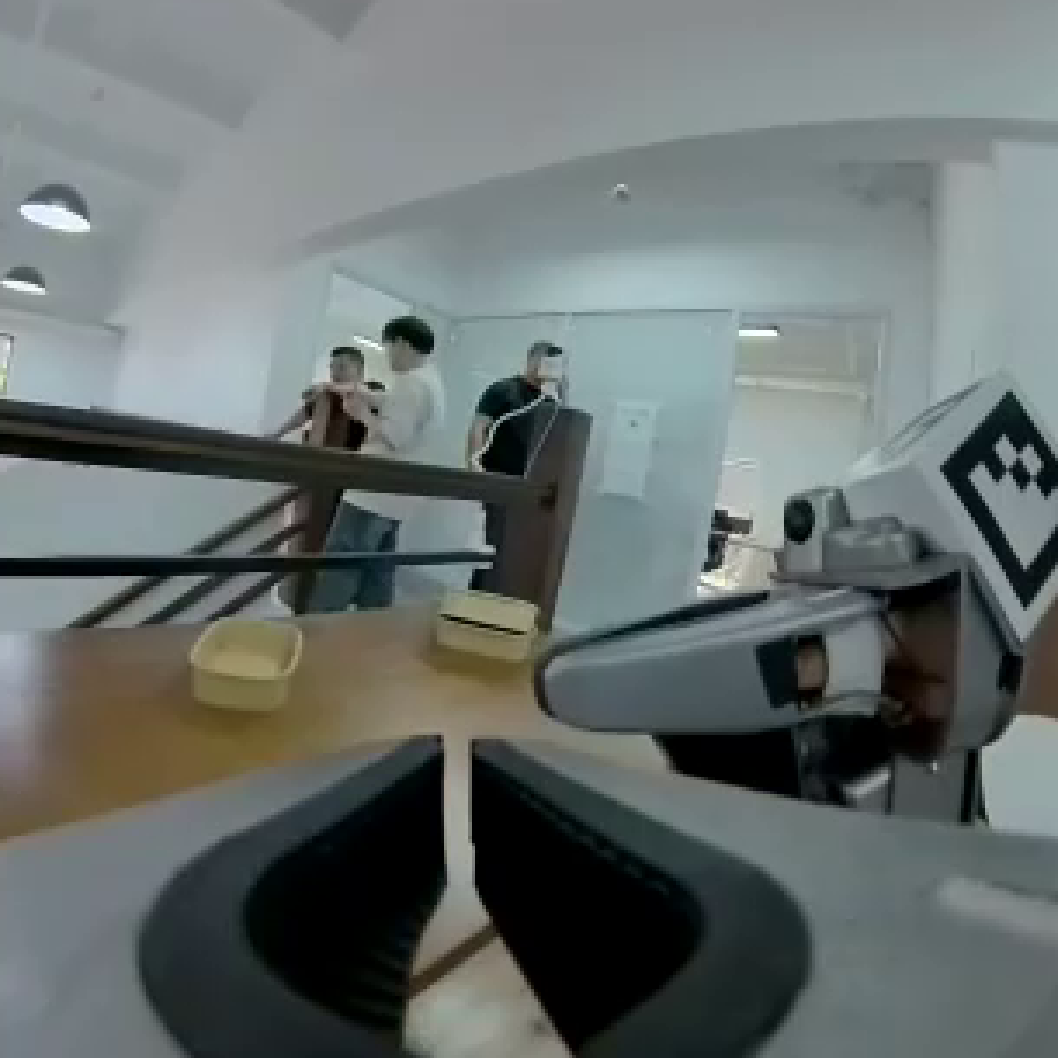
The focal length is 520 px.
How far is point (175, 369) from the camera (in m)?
4.135
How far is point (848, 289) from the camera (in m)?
2.574
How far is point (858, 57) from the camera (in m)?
1.013
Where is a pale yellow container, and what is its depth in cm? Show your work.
Location: (494, 626)
Edge pixels: (440, 618), (536, 632)
Apparent span = sqrt((536 - 440)**2 + (632 - 618)**2) = 97 px
Physical span ~ 16.0 cm
Distance from the camera = focal length * physical span / apparent span = 520 * 16.0 / 97 = 85.8 cm
